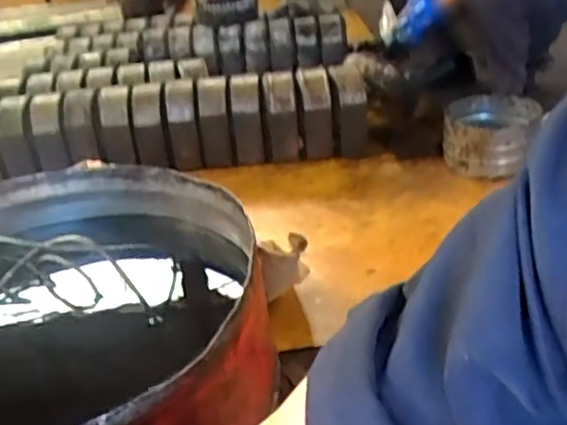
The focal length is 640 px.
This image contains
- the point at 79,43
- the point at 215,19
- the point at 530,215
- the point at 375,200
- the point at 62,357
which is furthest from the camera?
the point at 79,43

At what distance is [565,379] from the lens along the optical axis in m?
0.259

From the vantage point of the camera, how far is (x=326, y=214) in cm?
147.9

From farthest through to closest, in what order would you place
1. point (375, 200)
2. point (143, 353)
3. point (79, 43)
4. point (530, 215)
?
point (79, 43)
point (375, 200)
point (143, 353)
point (530, 215)

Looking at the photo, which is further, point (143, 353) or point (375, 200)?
point (375, 200)

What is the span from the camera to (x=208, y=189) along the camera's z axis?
0.922 metres

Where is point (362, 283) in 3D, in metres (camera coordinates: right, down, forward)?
(0.156, 0.140, 1.273)

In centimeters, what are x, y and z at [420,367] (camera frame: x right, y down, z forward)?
(6.1, 6.9, 28.7)

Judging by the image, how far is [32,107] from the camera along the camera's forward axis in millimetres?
1824

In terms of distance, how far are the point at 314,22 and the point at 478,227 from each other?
1.778m

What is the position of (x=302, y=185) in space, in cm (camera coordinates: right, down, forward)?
(4.9, -6.9, 161.6)

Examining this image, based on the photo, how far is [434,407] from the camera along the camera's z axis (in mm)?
286

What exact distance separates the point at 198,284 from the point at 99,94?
3.354ft

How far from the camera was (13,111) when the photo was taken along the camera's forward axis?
1.882 metres

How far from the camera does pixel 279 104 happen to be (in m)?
1.661

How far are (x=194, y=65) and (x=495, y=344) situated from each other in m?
1.850

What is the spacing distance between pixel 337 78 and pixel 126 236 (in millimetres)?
838

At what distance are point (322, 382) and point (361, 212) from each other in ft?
3.820

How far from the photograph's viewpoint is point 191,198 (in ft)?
3.120

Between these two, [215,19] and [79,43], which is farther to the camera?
[79,43]

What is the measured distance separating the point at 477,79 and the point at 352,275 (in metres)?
1.073

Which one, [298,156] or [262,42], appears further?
[262,42]

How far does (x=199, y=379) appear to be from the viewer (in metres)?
0.613
